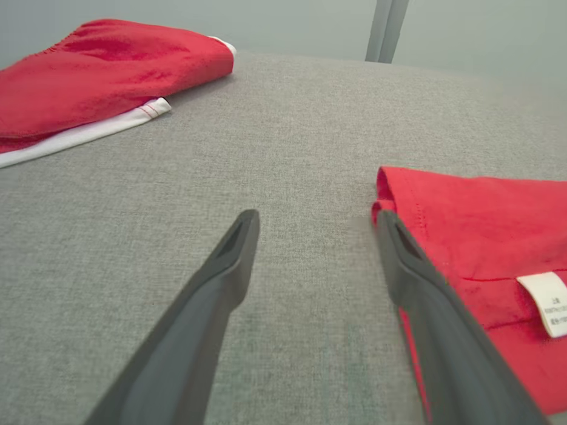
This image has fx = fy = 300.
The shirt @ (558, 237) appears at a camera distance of 14.9 cm.
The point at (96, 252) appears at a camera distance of 15.7 cm.
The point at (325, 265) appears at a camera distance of 15.5 cm.
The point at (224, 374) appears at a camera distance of 12.5 cm.
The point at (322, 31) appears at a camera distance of 62.4 cm.
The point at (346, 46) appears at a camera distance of 65.1 cm.
